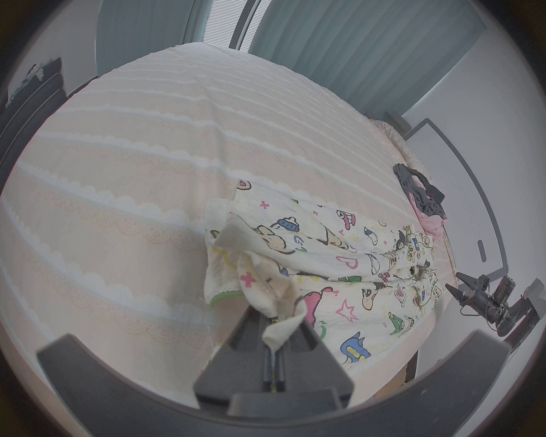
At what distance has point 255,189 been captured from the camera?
164 mm

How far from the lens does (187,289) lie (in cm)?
10.1

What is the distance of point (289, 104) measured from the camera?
0.34 metres

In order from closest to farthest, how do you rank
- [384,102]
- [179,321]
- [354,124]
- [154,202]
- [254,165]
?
[179,321] → [154,202] → [254,165] → [354,124] → [384,102]

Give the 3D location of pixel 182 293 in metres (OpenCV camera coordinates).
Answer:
(-0.071, 0.059, 0.098)

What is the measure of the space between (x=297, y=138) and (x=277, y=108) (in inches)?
4.74

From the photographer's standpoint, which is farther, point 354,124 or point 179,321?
point 354,124

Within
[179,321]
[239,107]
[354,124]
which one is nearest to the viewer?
[179,321]

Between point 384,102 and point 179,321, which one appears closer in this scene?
point 179,321

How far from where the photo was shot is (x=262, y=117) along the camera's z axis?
9.92 inches

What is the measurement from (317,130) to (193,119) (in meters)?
0.28

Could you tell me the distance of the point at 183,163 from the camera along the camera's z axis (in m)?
0.14

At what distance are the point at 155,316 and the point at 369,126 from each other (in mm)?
1191

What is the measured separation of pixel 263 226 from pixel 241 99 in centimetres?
29.9

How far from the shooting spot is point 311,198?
0.20 m

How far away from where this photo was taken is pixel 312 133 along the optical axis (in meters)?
0.31

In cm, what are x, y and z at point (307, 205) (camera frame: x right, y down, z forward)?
(4.4, -1.7, 18.5)

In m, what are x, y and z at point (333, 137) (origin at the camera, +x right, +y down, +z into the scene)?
(0.167, -0.222, 0.355)

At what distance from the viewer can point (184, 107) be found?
0.19m

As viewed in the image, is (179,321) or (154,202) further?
(154,202)

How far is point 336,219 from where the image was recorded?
0.19 metres

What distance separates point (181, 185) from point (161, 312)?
11.8 cm

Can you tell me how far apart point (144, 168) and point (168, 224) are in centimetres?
7.6
